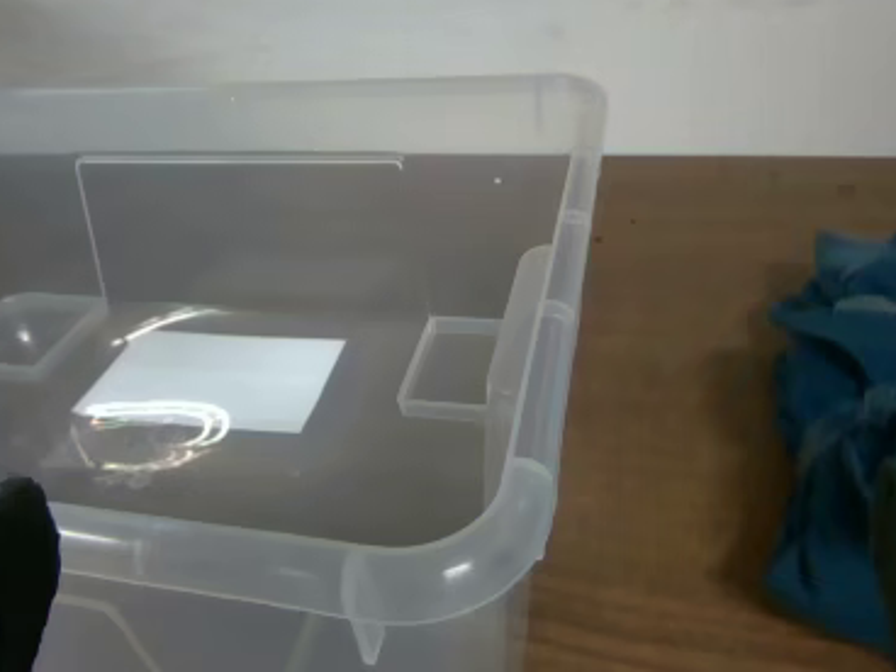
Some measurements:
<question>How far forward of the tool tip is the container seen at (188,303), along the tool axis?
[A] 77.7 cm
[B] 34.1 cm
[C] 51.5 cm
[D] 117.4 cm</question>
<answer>B</answer>
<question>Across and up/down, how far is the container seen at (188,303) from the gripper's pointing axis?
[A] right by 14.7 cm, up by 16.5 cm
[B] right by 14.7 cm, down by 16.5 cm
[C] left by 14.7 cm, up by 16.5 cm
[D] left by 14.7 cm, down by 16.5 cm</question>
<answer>D</answer>
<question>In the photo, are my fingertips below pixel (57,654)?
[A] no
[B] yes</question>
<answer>A</answer>
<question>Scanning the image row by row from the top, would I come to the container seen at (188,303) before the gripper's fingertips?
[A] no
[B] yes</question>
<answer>B</answer>
